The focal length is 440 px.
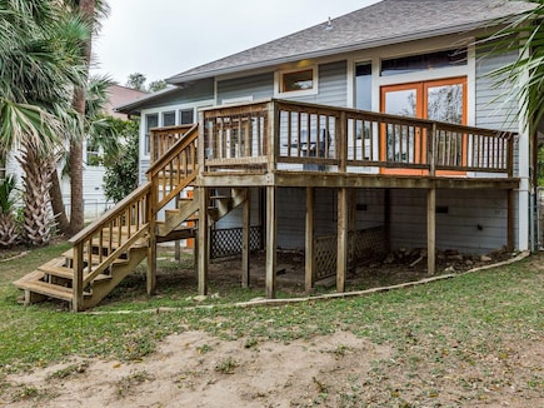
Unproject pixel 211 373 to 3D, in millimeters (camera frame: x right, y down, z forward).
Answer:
(-461, 1302, 3471)

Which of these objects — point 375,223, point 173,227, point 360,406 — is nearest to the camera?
point 360,406

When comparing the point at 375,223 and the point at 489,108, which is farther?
the point at 375,223

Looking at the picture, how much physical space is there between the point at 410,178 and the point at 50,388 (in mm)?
5263

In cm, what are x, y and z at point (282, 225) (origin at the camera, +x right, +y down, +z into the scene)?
(24, 52, 1065)

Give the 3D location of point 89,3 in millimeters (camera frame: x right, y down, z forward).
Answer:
(-5040, -5551, 12125)

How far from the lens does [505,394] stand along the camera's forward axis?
2.97m

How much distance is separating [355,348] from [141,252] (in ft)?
11.7

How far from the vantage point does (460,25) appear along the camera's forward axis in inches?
292

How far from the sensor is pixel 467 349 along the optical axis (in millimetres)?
3748

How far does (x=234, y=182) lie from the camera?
5606 mm

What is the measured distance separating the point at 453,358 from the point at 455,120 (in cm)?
591

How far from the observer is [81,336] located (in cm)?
451

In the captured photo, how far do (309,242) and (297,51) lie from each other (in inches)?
213

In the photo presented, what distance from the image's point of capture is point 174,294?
633 cm

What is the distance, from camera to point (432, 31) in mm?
7699

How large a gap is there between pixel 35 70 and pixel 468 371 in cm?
873

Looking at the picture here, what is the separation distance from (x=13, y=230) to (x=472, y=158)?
1041cm

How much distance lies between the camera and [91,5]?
1217cm

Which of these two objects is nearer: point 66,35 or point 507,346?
point 507,346

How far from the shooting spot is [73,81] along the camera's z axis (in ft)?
30.9

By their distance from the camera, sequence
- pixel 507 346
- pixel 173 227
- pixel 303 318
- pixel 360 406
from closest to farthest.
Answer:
pixel 360 406 < pixel 507 346 < pixel 303 318 < pixel 173 227

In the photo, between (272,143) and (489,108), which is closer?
(272,143)
